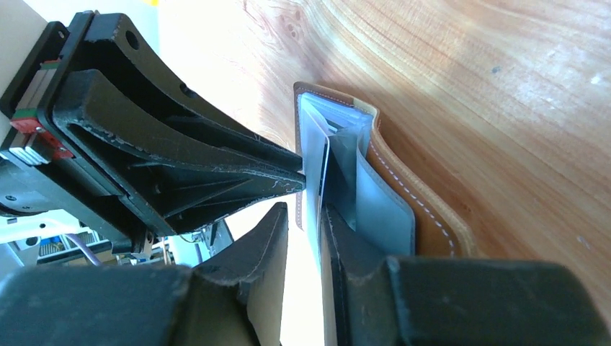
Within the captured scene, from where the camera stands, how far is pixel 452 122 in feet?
0.377

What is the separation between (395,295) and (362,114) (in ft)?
0.377

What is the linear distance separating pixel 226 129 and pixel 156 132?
3.9cm

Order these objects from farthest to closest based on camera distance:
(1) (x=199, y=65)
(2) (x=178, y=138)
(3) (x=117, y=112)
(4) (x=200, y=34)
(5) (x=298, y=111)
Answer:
1. (1) (x=199, y=65)
2. (4) (x=200, y=34)
3. (5) (x=298, y=111)
4. (2) (x=178, y=138)
5. (3) (x=117, y=112)

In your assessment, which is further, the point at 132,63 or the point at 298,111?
the point at 298,111

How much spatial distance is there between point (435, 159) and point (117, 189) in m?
0.130

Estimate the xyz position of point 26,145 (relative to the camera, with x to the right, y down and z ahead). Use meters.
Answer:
(-0.086, -0.008, 0.095)

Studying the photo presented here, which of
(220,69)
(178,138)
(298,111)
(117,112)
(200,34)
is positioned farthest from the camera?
(200,34)

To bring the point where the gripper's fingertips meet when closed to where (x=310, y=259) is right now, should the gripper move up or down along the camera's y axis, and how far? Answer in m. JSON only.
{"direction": "down", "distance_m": 0.047}

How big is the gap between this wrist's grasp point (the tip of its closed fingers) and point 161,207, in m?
0.064

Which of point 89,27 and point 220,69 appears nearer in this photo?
point 89,27

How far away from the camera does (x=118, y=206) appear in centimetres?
14.4

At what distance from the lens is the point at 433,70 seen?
4.62 inches

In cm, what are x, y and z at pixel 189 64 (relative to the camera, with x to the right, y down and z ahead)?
(-14.9, -14.1, 40.6)

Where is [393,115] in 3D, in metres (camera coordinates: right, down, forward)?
(0.041, -0.025, 0.138)

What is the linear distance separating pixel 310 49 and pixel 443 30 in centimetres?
8.6

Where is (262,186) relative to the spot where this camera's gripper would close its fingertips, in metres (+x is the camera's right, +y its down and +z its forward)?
(-0.016, -0.010, 0.025)

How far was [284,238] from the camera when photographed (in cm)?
12.3

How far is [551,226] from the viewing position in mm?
94

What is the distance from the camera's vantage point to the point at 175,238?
55.6 centimetres

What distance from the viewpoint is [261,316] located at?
0.068m

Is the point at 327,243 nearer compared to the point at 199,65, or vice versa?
the point at 327,243

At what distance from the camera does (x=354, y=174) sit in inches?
5.40

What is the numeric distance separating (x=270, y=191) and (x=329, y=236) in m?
0.087

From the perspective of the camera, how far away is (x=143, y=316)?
31 mm

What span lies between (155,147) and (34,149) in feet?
0.120

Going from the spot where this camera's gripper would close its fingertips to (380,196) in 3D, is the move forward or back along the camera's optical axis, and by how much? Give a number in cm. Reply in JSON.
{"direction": "back", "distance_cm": 3.1}
